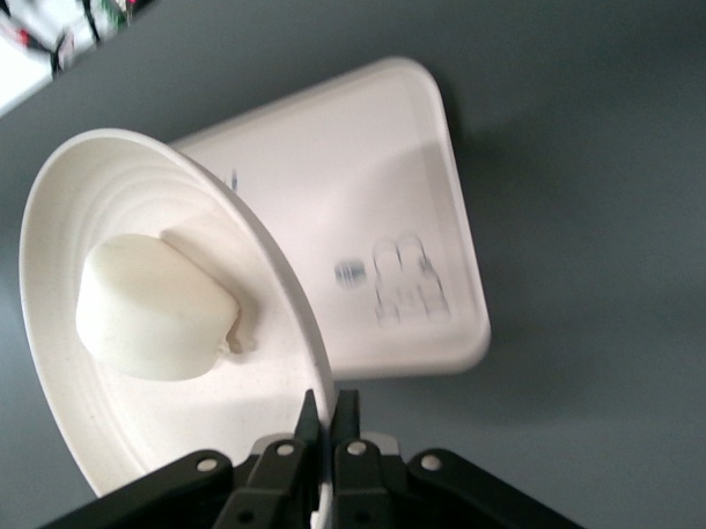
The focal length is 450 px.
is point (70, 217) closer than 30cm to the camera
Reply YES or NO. YES
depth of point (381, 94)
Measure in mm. The camera is 319mm from point (381, 94).
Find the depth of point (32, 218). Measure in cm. Roughly 19.4cm.
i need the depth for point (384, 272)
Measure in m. Point (384, 272) sits about 0.347m away.
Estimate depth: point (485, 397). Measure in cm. Around 33.7cm.
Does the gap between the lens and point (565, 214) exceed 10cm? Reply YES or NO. YES
